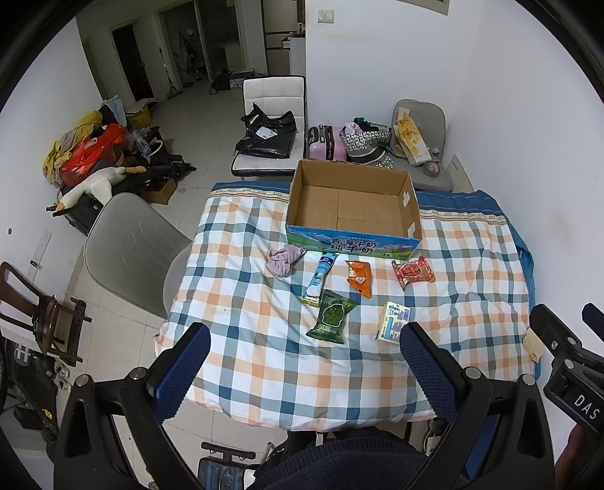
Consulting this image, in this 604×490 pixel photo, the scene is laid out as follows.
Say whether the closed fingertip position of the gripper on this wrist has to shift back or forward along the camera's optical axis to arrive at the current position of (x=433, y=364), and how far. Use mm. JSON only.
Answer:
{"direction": "back", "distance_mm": 52}

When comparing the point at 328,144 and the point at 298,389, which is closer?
the point at 298,389

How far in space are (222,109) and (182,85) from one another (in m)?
2.116

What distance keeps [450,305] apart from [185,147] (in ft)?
8.889

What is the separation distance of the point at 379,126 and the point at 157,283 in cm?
155.1

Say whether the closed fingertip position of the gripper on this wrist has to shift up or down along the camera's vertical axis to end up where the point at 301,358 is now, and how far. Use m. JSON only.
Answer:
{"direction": "down", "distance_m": 0.187}

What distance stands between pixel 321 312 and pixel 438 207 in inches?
21.16

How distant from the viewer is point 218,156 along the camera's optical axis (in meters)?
2.004

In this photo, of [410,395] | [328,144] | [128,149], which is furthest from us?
[128,149]

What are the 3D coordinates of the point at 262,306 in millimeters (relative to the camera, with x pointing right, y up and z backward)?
(-95, -117, -523)

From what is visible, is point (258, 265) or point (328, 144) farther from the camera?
point (328, 144)

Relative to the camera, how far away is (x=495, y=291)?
540 millimetres

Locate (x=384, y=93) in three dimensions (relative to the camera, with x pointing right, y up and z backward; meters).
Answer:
(0.497, 1.003, -1.110)

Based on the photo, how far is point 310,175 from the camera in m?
0.687

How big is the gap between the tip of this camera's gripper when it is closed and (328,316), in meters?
0.379

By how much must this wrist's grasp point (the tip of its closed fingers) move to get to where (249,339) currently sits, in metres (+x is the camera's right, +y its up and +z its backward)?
(-0.122, -0.153, -0.356)

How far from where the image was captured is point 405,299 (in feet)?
1.774

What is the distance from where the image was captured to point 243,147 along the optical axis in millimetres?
1252

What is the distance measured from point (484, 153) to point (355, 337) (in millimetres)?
1124

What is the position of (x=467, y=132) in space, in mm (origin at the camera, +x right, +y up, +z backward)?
(952, 723, -956)

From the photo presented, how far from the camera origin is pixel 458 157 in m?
1.115

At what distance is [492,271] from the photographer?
0.558 m

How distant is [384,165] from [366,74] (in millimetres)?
591

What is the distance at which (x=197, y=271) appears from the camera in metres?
0.591

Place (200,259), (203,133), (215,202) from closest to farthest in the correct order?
(200,259), (215,202), (203,133)

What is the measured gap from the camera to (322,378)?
44.5 cm
